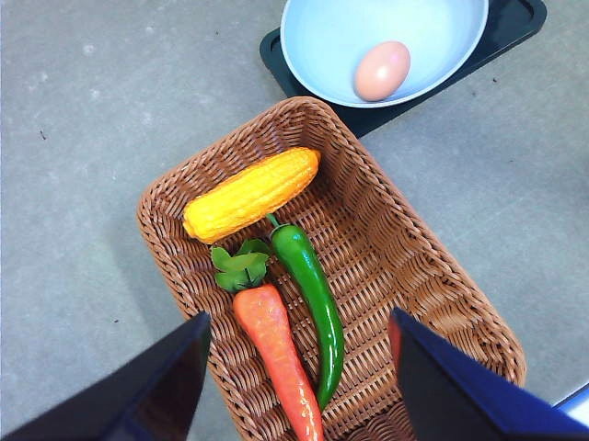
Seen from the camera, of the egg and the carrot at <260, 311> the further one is the egg.
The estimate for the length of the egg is 7.0cm.
